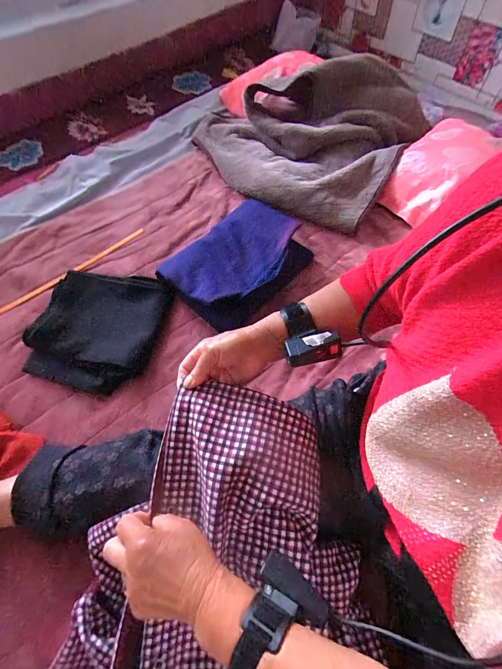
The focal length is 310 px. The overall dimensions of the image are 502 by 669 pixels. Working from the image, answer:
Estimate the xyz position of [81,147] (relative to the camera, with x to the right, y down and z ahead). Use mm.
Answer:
(-599, -662, 1111)

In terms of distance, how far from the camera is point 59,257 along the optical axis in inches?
31.71

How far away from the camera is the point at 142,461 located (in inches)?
18.90

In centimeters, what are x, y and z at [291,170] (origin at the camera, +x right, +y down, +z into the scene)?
(10.6, -43.2, 83.0)

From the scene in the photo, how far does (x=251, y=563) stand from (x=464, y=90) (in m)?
1.399

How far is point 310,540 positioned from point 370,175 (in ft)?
2.660

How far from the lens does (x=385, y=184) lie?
79.6 cm

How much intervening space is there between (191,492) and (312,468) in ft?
0.507

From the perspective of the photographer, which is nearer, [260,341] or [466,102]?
[260,341]

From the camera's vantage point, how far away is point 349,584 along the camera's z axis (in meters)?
0.409

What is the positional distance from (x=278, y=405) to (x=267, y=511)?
125 mm

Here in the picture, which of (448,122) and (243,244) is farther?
(448,122)

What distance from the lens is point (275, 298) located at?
0.733 m

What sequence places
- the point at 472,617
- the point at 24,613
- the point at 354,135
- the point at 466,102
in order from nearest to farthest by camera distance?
the point at 472,617 → the point at 24,613 → the point at 354,135 → the point at 466,102

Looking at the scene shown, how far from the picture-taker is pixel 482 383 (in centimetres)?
21.7

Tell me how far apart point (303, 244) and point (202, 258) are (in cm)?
26.0

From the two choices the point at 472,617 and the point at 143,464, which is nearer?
the point at 472,617

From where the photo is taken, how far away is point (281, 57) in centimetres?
104.2

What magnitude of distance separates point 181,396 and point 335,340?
210mm

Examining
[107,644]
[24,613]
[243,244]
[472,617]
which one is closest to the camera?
[472,617]

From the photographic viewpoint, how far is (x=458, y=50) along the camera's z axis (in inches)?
37.98

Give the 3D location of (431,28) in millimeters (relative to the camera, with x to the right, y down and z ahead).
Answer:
(542, -919, 943)

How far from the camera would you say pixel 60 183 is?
0.890m
